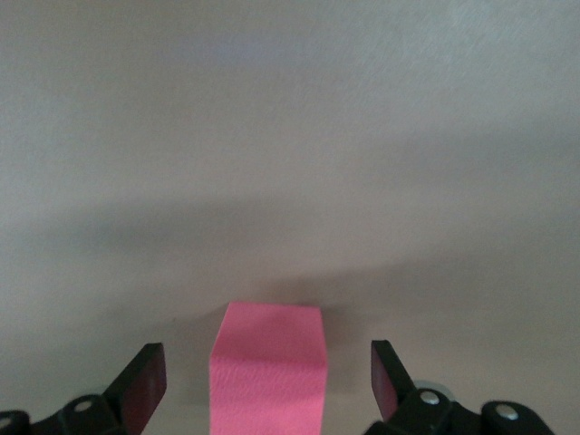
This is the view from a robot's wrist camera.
the red block at pixel (269, 367) depth value	17 centimeters
which nearer pixel (82, 378) vs pixel (487, 209)	pixel (487, 209)
pixel (526, 368) distance to camera	24 centimeters
real distance pixel (82, 378) to the red block at pixel (269, 367)	17 centimeters
